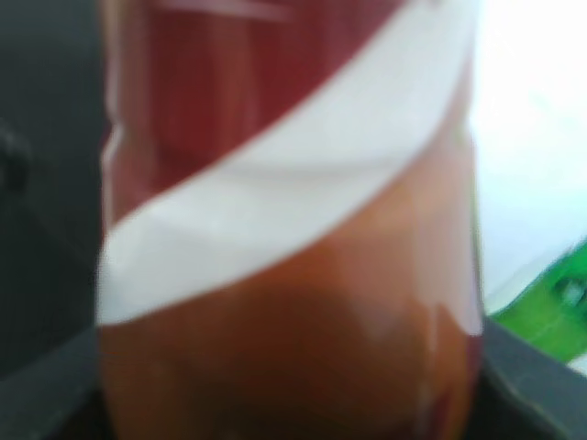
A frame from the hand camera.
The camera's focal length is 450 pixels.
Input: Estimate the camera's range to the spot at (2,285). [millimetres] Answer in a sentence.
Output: The spot at (2,285) sits about 202 mm away.
